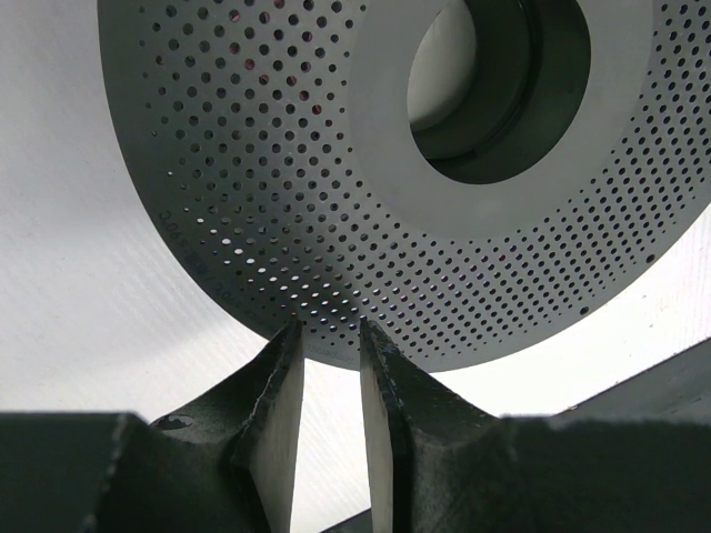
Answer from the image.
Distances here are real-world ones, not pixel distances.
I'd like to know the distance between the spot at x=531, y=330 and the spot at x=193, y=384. 160 mm
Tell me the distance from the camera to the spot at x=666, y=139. 158 mm
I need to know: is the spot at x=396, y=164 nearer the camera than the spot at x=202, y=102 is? no
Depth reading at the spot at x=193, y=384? 230 mm
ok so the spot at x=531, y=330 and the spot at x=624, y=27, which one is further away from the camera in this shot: the spot at x=531, y=330
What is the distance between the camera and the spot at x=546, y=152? 152 mm
